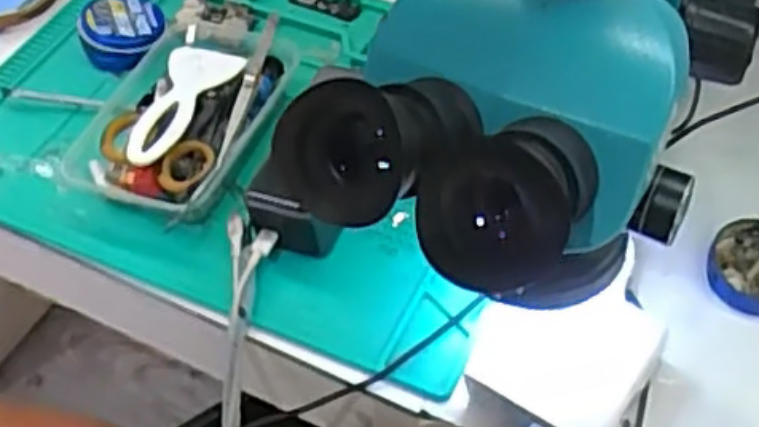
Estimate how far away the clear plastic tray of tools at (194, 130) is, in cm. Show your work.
Opposite edges: (270, 16), (120, 204)
Actual size ≈ 18.0 cm
Apparent size = √((270 - 120)² + (204 - 16)²) = 241 px
Focal length ≈ 940 px
Depth = focal length × actual size / apparent size = 940 × 18.0 / 241 = 70.2 cm
